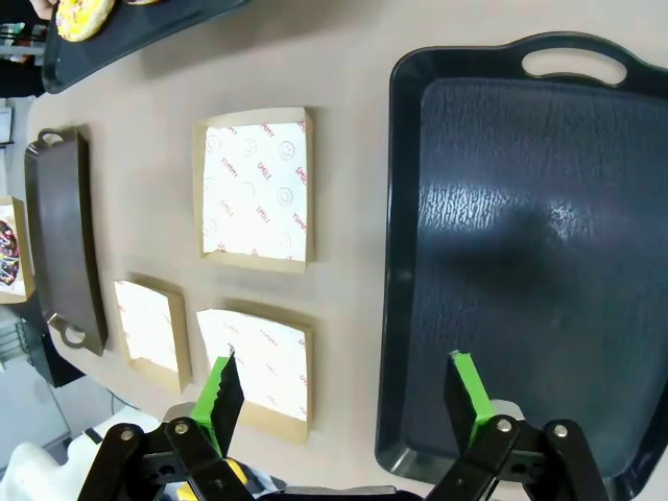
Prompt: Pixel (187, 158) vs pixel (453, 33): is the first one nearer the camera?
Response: Nope.

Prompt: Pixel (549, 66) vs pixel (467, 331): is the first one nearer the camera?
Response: Yep.

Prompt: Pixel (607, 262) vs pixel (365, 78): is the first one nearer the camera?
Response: Yep.

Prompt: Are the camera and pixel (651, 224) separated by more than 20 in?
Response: Nope.

